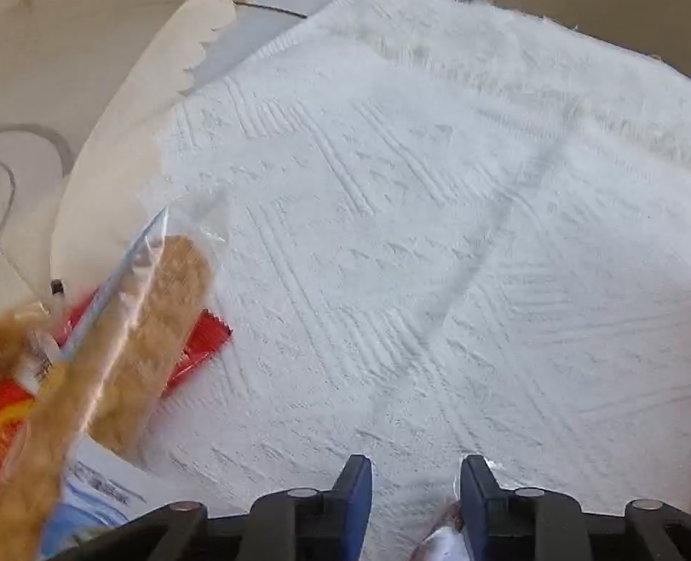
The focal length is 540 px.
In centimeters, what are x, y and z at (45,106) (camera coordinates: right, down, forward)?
(-24.5, -14.6, 37.0)

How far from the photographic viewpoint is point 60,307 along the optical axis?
0.21m

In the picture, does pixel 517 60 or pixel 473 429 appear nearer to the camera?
pixel 473 429

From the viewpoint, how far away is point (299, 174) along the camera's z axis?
27.1cm

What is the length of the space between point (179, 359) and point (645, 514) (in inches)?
6.38

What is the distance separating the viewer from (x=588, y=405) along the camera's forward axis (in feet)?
0.60

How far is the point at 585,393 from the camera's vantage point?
0.19 metres

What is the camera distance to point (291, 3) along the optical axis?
0.46m

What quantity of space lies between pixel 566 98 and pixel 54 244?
31.3cm

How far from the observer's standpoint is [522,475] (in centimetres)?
16.8

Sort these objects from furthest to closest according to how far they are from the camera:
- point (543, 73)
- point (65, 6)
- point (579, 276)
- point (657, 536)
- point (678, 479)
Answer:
point (65, 6)
point (543, 73)
point (579, 276)
point (678, 479)
point (657, 536)

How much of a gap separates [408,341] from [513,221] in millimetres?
87

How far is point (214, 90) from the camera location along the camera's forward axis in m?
0.33

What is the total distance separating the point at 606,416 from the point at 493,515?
0.11m

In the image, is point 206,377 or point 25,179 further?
point 25,179

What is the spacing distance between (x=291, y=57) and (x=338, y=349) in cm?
23.9

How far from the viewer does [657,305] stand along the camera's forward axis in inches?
8.37

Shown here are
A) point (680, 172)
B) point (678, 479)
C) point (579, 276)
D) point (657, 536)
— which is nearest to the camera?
point (657, 536)

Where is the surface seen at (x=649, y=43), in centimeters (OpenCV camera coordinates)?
(44.2, -37.7, 66.3)

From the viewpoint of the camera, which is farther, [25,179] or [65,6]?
[65,6]

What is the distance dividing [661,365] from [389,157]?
168 mm

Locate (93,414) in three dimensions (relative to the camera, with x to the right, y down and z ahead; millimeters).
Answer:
(-79, 39, 150)

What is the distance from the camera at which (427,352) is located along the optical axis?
20.1 cm
